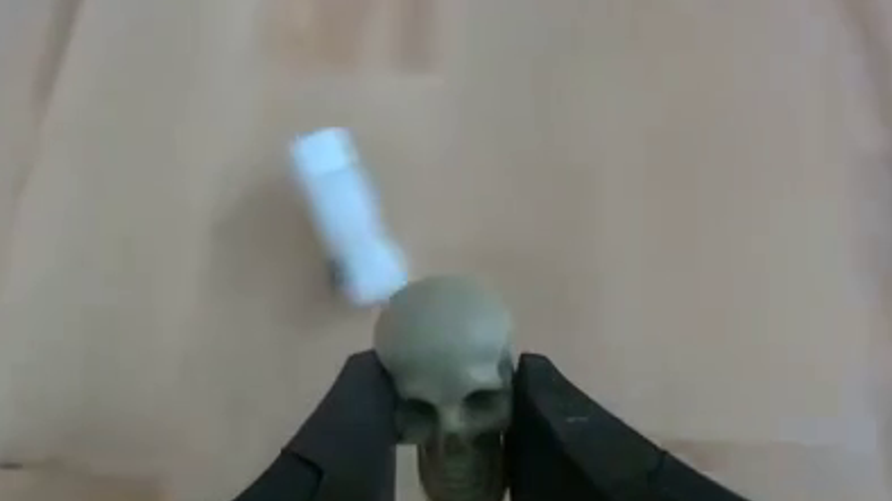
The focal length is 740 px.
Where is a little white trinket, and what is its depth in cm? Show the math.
Pixel: (345, 207)
Edges: (315, 228), (378, 203)
Span in the image = sqrt((378 - 315)**2 + (228 - 203)**2) = 68 px
True span ~ 1.3 cm
Distance from the camera = focal length * true span / span in the image = 740 * 1.3 / 68 = 14.1 cm
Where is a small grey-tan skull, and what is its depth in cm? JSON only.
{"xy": [449, 388], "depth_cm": 9.5}
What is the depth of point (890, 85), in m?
0.164
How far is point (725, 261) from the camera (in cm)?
14.8
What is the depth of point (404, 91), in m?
0.165
